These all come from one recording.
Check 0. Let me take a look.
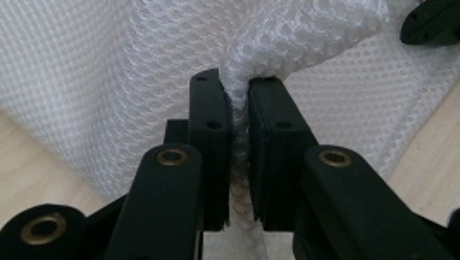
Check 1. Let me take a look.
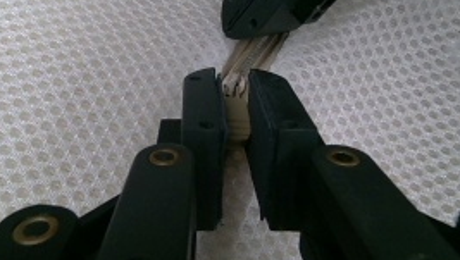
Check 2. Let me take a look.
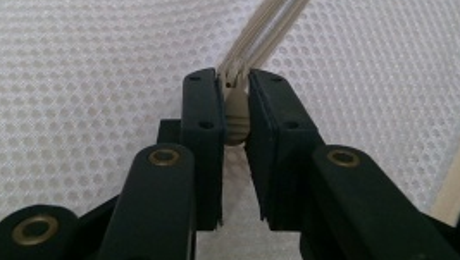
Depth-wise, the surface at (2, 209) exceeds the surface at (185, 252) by 5.9cm.
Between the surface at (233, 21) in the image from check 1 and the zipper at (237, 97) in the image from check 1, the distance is 2.4cm.
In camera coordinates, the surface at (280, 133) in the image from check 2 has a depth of 7.6cm.
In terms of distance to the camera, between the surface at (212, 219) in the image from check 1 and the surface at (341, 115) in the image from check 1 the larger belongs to the surface at (341, 115) in the image from check 1.
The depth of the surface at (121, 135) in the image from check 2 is 12.3cm.
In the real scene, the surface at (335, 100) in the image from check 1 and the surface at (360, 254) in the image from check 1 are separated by 7.6cm, point to point.
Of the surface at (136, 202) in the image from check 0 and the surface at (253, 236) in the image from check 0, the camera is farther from the surface at (253, 236) in the image from check 0.
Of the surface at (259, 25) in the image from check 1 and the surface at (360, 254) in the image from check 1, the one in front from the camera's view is the surface at (360, 254) in the image from check 1.
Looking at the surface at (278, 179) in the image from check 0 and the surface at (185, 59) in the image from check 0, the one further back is the surface at (185, 59) in the image from check 0.
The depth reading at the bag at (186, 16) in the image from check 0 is 11.2cm.
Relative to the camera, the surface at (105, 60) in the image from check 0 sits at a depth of 14.1cm.
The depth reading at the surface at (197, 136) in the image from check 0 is 8.1cm.
